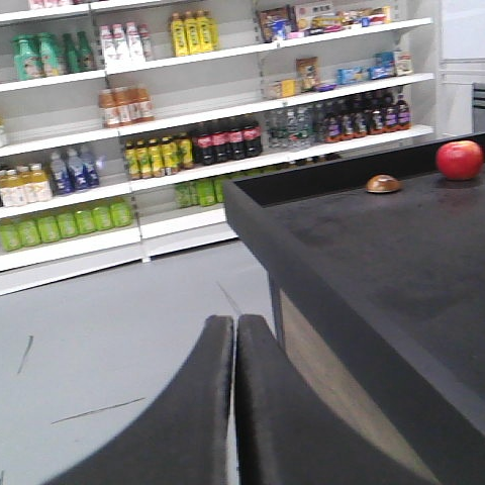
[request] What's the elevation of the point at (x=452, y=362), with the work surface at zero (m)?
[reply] 0.000m.
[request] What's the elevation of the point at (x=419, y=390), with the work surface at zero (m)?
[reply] 0.043m.
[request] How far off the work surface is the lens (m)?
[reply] 0.341m.
